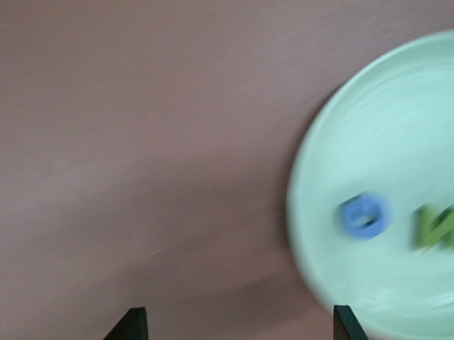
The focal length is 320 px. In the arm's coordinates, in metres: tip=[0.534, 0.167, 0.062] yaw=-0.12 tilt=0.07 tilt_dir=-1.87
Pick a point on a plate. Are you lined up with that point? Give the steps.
Plate: at (324, 163)
Where the gripper would land: (246, 261)
Offset right in the picture ≈ 0.053 m
Offset up in the picture ≈ 0.072 m
Picture right, in the arm's axes = (cos(yaw), sin(yaw)) = (cos(-0.12), sin(-0.12)) = (0.993, -0.120)
Picture up, in the arm's axes = (-sin(yaw), cos(yaw)) = (0.120, 0.993)
Move = offset right × picture right + offset up × picture up = 0.053 × (0.993, -0.120) + 0.072 × (0.120, 0.993) = (0.061, 0.065) m
Goal = tip + move = (0.534, 0.167) + (0.061, 0.065) = (0.595, 0.232) m
Distance to move = √(0.061² + 0.065²) = 0.089 m
Lined up (within 0.02 m)? 0.089 ≥ 0.02, so no
